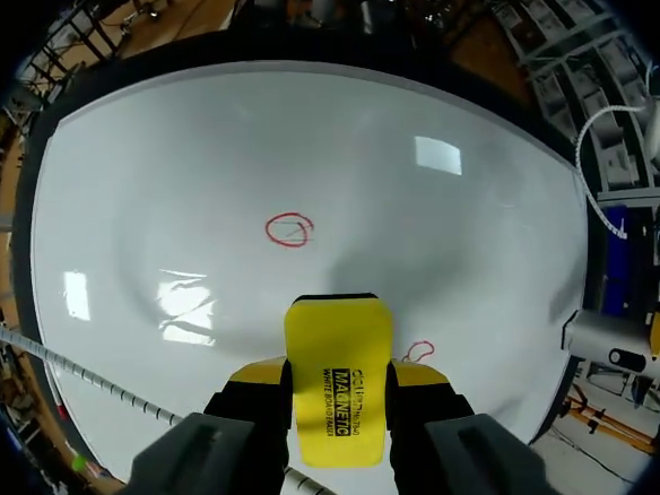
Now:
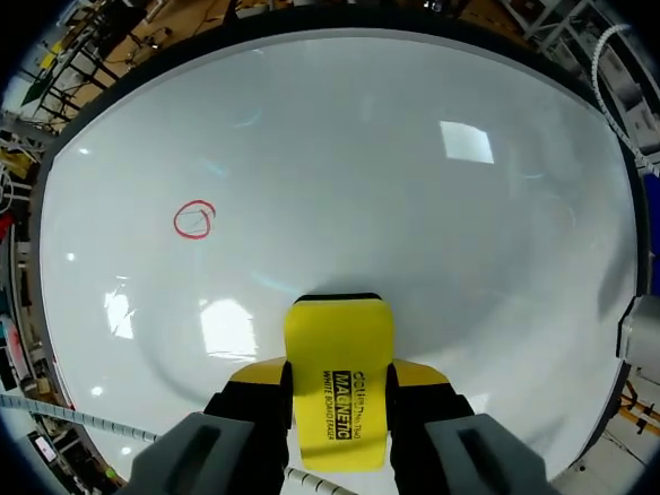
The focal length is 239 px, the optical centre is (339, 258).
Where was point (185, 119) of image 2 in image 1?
[272, 127]
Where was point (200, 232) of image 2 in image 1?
[296, 241]
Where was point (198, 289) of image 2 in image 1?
[289, 290]
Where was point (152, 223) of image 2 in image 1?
[233, 224]
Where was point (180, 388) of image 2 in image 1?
hidden
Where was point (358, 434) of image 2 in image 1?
moved
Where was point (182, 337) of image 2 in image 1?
[263, 331]
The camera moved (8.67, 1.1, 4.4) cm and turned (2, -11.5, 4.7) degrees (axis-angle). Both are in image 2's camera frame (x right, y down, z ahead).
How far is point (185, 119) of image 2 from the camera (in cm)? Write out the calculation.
In image 1: (272, 127)
Lens distortion: too large to triangulate
Depth ~ 12.7 cm
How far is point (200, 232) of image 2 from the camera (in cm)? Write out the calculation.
In image 1: (296, 241)
Lens distortion: too large to triangulate
Depth ~ 12.7 cm
